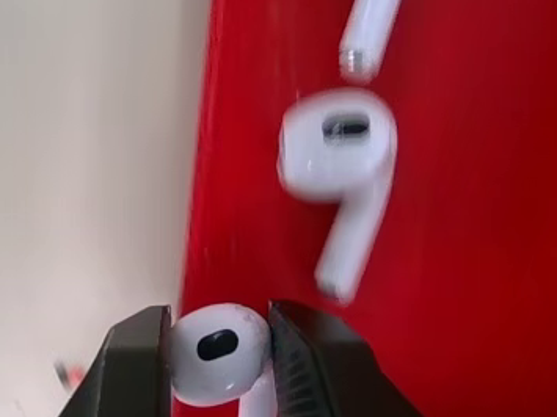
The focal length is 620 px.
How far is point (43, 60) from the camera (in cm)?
12.7
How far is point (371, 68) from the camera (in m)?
0.113
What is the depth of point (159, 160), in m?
0.129
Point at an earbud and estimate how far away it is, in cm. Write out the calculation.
Location: (339, 132)
Edge pixels: (329, 294), (341, 89)
Apparent size = sqrt((341 - 329)^2 + (294 - 89)^2) = 205 px
True size ≈ 3.9 cm
Depth = focal length * true size / apparent size = 620 * 3.9 / 205 = 11.8 cm
